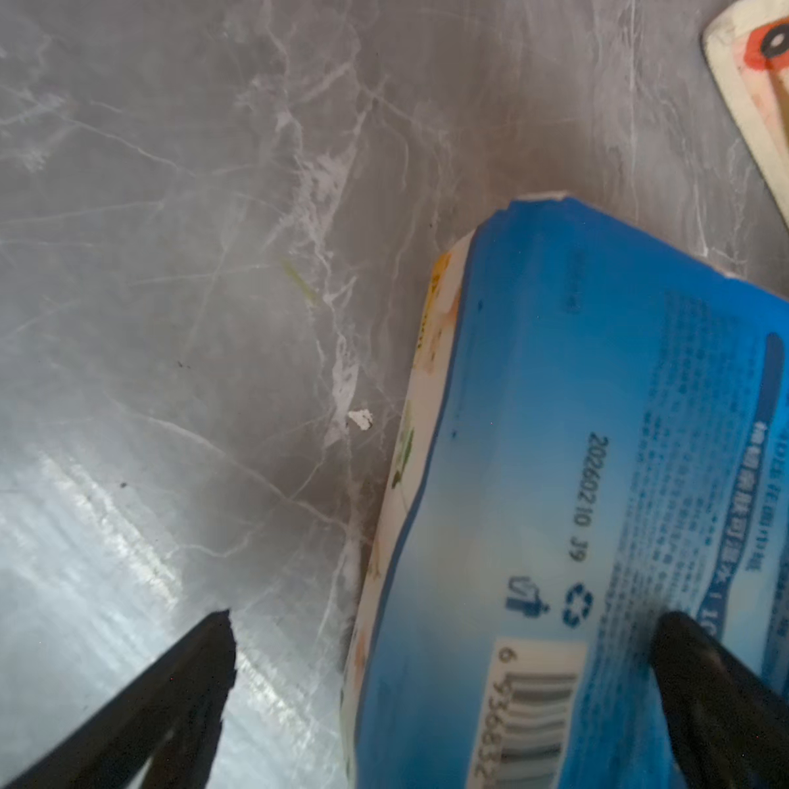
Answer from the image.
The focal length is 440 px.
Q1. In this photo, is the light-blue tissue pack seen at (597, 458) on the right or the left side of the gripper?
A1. right

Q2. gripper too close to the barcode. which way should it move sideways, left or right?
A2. left

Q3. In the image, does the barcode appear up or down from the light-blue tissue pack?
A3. down

